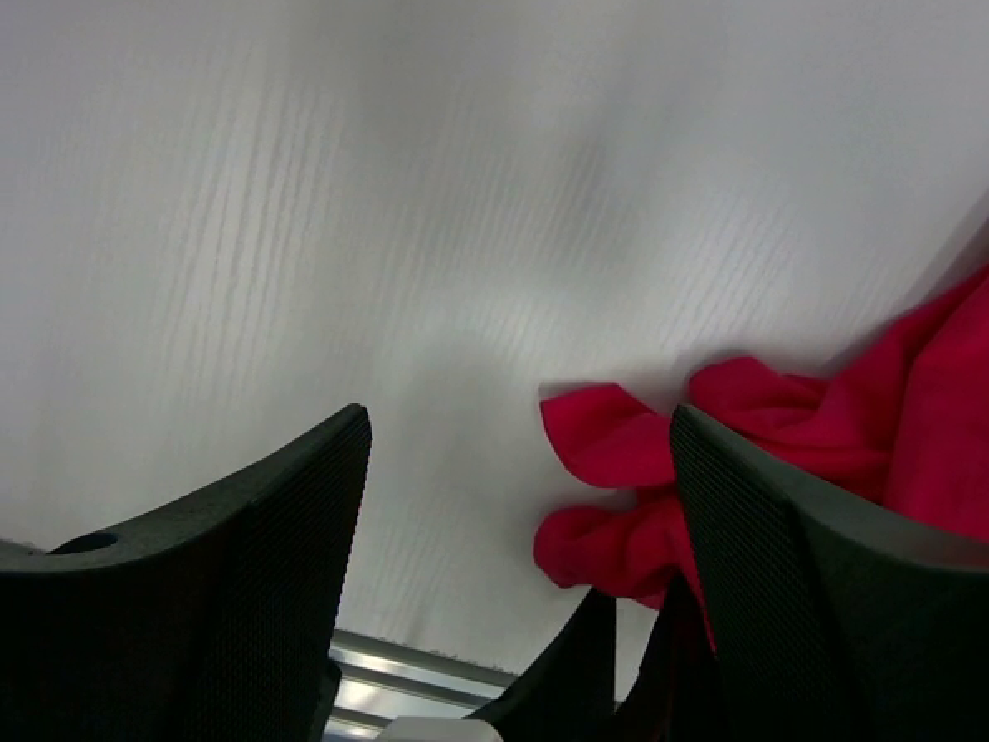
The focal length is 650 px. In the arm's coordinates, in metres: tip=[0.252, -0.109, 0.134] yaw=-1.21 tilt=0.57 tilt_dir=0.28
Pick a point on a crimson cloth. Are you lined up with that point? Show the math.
Crimson cloth: at (938, 427)
Spot straight below the gripper: (504, 300)
Error right in the image ≈ 0.157 m
Error up in the image ≈ -0.036 m
Image right, in the arm's axes = (cos(yaw), sin(yaw)) = (cos(-1.21), sin(-1.21)) = (0.353, -0.936)
Image up, in the arm's axes = (-sin(yaw), cos(yaw)) = (0.936, 0.353)
Move = error right × image right + error up × image up = 0.157 × (0.353, -0.936) + (-0.036) × (0.936, 0.353) = (0.022, -0.160) m
Goal = tip + move = (0.252, -0.109) + (0.022, -0.160) = (0.274, -0.269) m
Distance to move = √(0.022² + (-0.160)²) = 0.162 m
Lined up (within 0.02 m)? 0.162 ≥ 0.02, so no
